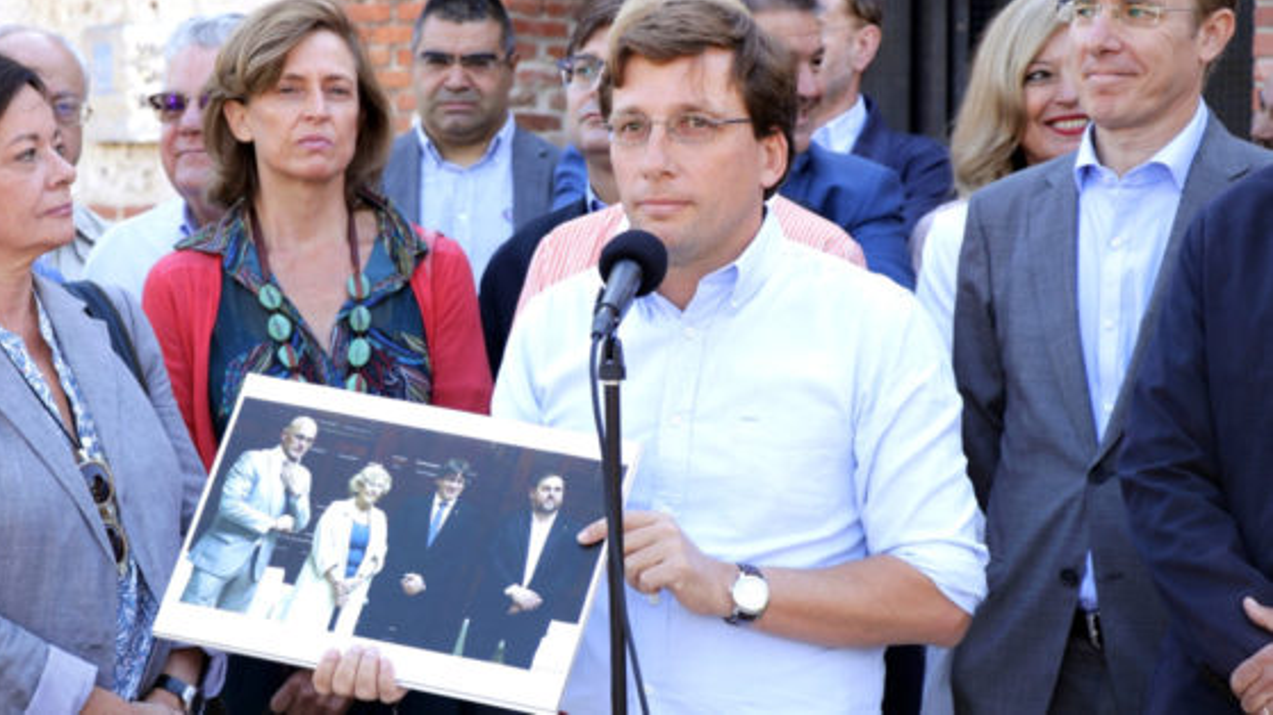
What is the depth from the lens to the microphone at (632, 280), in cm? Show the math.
Edges: (667, 254), (591, 331)
Real size across the line of sight ≈ 16.6 cm
Size in pixels = sqrt((667 - 591)^2 + (331 - 254)^2) = 108 px
Focal length ≈ 1740 px
Distance from the camera = focal length * real size / size in pixels = 1740 * 16.6 / 108 = 267.4 cm
